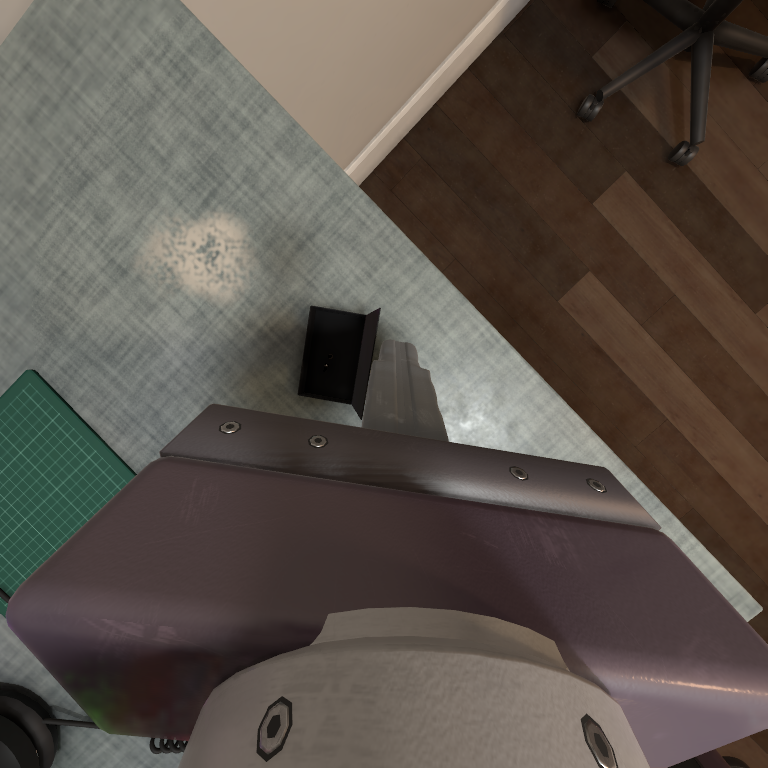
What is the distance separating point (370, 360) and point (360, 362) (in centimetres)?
4.0

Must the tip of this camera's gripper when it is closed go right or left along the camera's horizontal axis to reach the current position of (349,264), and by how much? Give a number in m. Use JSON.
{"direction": "left", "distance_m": 0.039}

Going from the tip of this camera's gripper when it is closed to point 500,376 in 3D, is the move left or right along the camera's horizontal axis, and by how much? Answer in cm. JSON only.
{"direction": "right", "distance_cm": 10.0}

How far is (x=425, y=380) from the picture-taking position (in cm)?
13.5

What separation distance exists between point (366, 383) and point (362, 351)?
1.75 inches

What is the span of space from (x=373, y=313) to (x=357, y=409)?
0.07 m

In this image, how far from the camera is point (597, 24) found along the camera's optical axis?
87.1cm

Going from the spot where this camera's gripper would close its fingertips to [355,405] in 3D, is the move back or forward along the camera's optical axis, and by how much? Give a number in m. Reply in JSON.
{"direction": "forward", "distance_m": 0.049}

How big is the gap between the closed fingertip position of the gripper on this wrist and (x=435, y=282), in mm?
113

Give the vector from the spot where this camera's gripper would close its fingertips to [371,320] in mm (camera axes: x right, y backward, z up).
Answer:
(-17, -35, 32)

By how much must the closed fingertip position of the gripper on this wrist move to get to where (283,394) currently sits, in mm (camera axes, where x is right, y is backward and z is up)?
(-104, -88, -26)

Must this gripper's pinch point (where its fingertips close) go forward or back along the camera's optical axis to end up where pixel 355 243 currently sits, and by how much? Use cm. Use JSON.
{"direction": "forward", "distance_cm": 7.3}

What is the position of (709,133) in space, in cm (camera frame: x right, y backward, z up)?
(101.3, -89.0, 77.9)

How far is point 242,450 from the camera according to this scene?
0.203 feet

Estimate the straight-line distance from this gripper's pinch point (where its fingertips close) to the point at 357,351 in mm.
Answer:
89

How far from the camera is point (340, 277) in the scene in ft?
0.86

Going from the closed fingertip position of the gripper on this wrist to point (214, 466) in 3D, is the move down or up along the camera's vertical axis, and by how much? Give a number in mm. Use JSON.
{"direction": "down", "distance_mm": 33}

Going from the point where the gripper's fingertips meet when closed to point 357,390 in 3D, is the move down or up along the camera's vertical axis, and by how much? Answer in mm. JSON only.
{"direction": "down", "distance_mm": 22}

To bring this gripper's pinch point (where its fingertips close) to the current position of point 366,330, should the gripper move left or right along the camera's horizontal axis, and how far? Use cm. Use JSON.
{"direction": "left", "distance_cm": 2.2}

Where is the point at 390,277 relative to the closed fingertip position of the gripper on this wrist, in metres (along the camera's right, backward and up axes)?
(-0.002, -0.075, 0.080)
